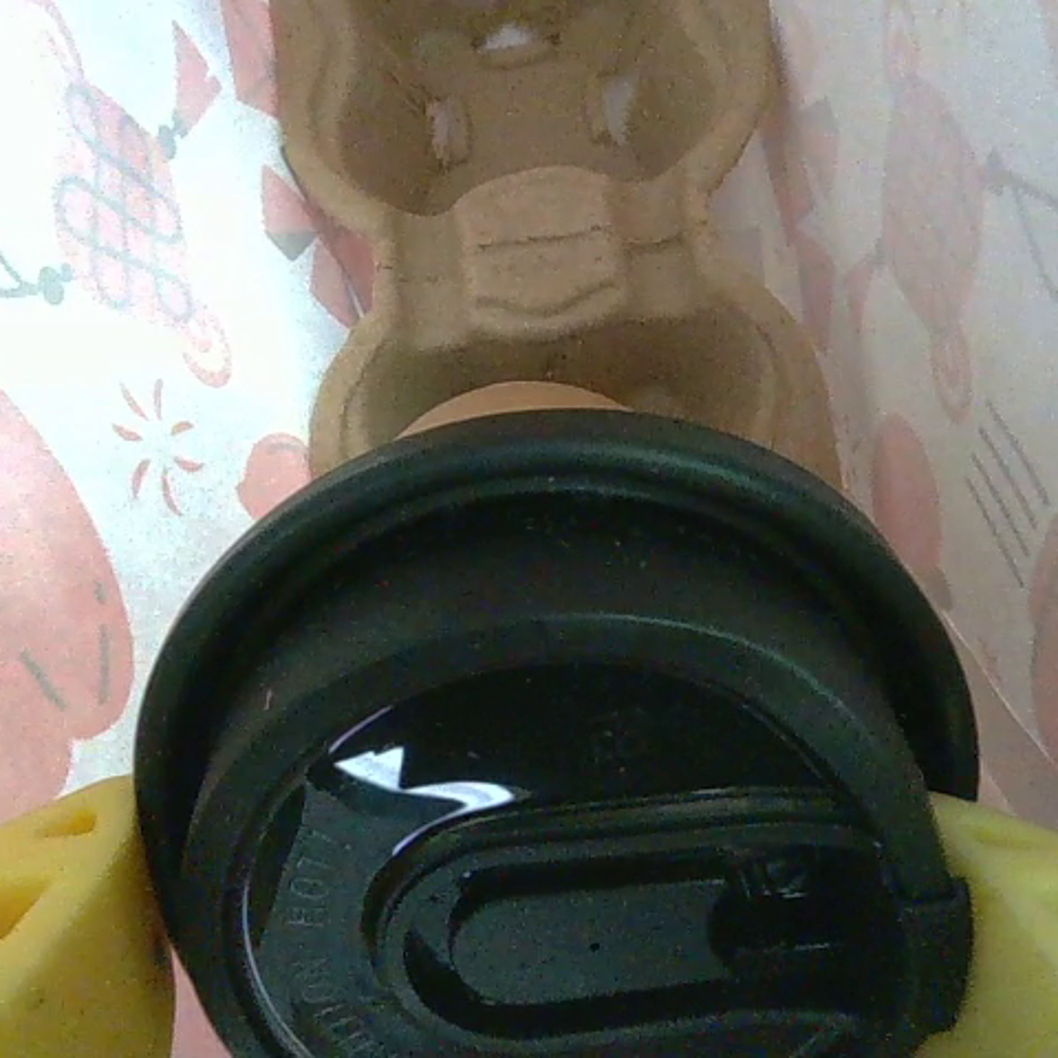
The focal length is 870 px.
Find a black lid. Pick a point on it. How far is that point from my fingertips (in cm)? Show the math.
Where the fingertips would meet: at (541, 838), depth ≈ 9.4 cm
Black lid: at (545, 737), depth ≈ 7.0 cm
Ahead = object depth − fingertip depth = 7.0 − 9.4 = -2.4 cm
Right of the fingertips ≈ 0.0 cm
Down from the fingertips ≈ -1.7 cm
Total distance = √(ahead² + right² + down²) = √((-2.4)² + 0.0² + (-1.7)²) = 2.9 cm
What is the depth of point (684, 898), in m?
0.075
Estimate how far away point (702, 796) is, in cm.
7.2
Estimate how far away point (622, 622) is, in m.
0.065
